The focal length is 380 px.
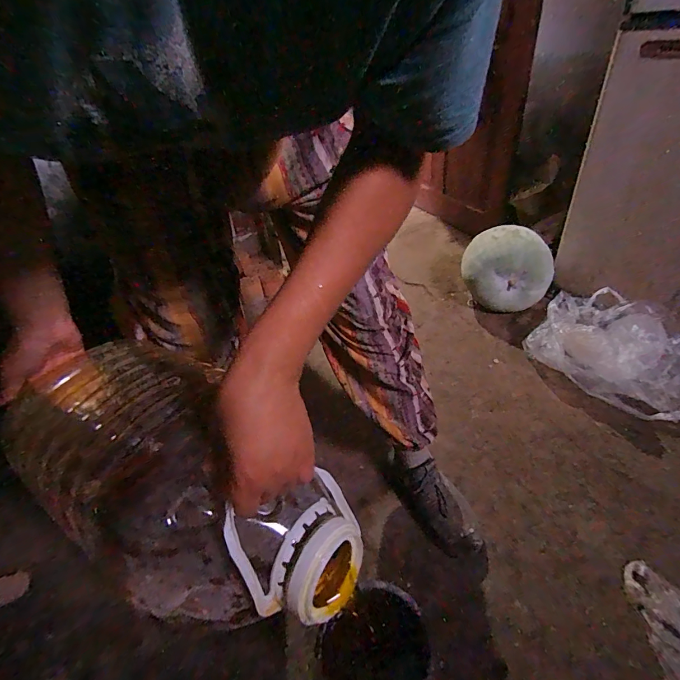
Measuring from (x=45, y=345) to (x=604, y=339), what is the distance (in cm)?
118.3

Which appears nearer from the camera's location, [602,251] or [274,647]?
[274,647]

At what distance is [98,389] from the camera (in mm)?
587

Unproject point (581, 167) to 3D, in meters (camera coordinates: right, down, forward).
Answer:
(0.815, -0.582, 1.225)

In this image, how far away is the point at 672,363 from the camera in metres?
1.074

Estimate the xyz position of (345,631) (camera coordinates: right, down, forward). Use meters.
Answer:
(0.013, 0.552, 0.748)

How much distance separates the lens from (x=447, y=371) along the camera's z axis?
1191mm

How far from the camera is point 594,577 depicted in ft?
2.444

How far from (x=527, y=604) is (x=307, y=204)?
82.6cm

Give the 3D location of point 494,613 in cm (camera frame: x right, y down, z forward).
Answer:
(29.5, 51.6, 73.0)

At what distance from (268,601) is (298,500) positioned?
0.082 m

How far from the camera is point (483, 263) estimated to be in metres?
1.291

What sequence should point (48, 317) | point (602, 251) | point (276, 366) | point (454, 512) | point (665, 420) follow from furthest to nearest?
point (602, 251), point (665, 420), point (454, 512), point (48, 317), point (276, 366)

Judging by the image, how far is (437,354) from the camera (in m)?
1.245

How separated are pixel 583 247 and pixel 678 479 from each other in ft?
2.471

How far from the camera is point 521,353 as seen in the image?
1.224 m

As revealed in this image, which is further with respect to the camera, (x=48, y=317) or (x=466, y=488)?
(x=466, y=488)

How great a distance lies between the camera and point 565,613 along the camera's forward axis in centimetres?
70.9

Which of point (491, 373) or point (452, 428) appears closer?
point (452, 428)

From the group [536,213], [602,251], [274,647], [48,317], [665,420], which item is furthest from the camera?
[536,213]

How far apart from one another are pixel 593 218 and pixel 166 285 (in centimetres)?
132.8

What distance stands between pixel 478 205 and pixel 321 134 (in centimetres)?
149.1

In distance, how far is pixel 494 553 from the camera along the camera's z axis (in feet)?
2.597
